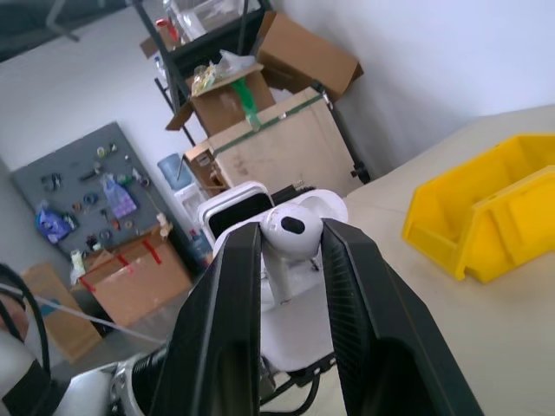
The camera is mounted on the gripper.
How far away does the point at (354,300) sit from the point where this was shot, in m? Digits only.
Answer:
0.066
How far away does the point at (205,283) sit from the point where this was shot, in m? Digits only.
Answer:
0.069
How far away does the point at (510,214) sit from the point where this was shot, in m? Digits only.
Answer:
0.303
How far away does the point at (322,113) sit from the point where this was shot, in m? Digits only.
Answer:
1.149
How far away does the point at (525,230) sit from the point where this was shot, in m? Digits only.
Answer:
0.309
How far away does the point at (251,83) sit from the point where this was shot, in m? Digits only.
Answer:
1.114
